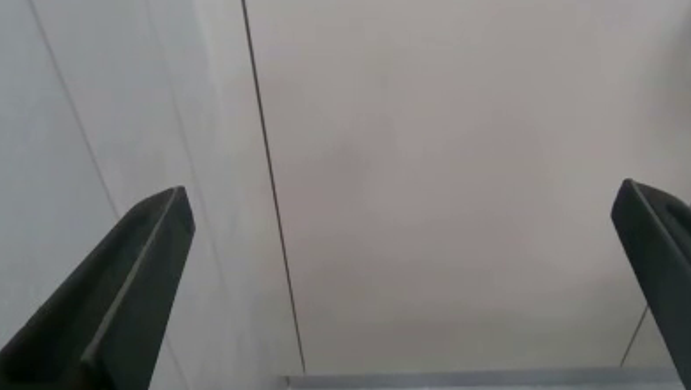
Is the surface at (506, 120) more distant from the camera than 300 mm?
yes

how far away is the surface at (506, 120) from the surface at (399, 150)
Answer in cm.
9.4 cm

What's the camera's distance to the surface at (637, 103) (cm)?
47.4 cm

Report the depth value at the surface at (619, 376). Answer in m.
0.784 m

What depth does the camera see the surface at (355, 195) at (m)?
0.537 m

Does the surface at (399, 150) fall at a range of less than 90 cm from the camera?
yes

